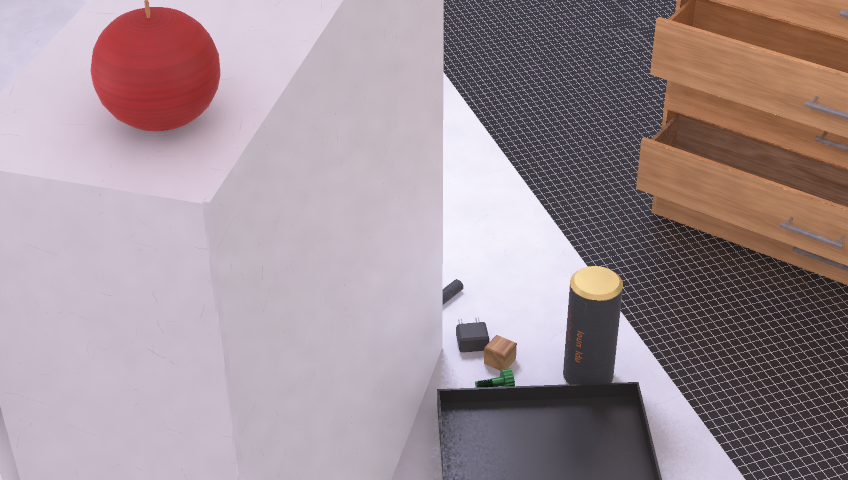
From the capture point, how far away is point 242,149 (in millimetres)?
811

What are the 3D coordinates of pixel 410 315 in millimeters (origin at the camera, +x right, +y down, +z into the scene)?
(-13, 72, 1327)

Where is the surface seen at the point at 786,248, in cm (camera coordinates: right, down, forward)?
(79.9, 1.9, 305.7)

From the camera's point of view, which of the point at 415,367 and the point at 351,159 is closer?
the point at 351,159

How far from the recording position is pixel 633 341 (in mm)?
1518

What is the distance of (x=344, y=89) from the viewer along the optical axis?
3.253ft

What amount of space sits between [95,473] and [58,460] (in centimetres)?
2.7

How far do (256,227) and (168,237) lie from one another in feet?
0.25

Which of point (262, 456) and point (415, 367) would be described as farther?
point (415, 367)

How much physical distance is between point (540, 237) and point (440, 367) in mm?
257

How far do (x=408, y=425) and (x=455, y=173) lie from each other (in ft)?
1.52

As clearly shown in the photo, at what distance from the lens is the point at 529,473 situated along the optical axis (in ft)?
4.47

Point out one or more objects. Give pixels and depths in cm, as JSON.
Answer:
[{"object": "can", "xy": [592, 325], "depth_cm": 139.3}, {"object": "bolt", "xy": [498, 381], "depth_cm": 144.7}]

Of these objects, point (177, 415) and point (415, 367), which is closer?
point (177, 415)

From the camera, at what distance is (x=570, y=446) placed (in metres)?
1.39

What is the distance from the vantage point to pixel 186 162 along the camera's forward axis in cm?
80.1

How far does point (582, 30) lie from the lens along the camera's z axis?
392.1cm

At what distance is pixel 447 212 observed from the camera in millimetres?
1706
